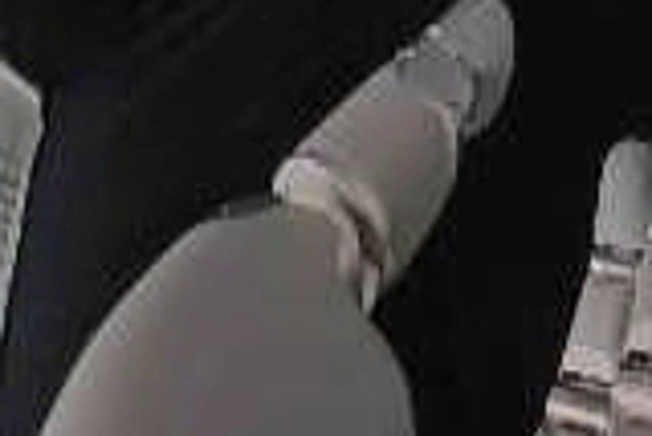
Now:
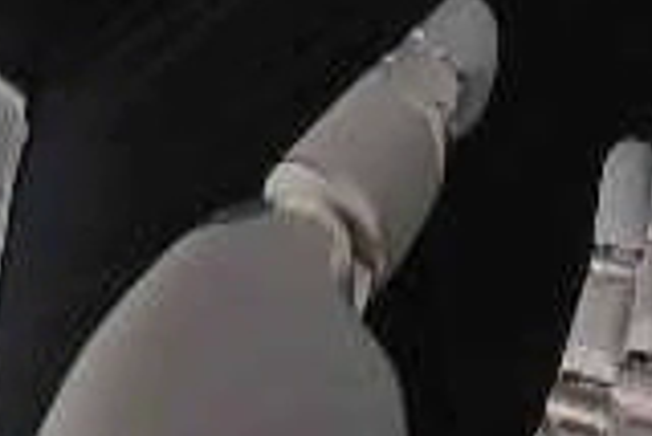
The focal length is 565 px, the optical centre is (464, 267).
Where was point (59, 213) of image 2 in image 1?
[73, 209]
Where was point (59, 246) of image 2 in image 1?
[73, 242]
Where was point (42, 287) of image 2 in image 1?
[56, 282]
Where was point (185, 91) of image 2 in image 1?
[200, 89]
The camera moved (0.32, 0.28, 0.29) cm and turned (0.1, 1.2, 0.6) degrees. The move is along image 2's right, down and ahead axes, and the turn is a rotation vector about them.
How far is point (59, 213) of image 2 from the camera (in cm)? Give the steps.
Same point in image 1: (73, 209)
Lens distortion: too large to triangulate
Depth by eye ≈ 94.4 cm
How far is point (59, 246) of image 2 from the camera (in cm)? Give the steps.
Same point in image 1: (73, 242)
Lens distortion: too large to triangulate
Depth by eye ≈ 91.4 cm
